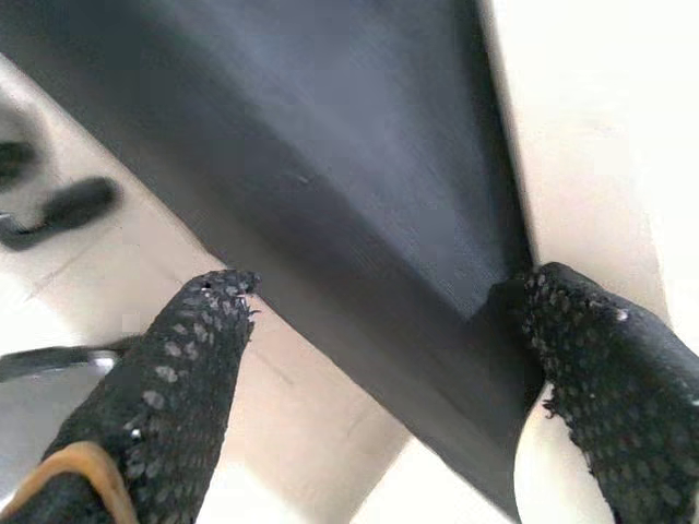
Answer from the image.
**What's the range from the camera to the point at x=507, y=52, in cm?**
8.6 cm.

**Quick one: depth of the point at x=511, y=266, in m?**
0.100 m.

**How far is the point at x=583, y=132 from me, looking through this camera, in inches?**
3.2 in.

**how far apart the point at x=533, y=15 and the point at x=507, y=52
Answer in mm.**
8 mm.

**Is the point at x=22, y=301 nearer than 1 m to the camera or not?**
Yes.

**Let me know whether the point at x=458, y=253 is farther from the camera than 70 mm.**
Yes.

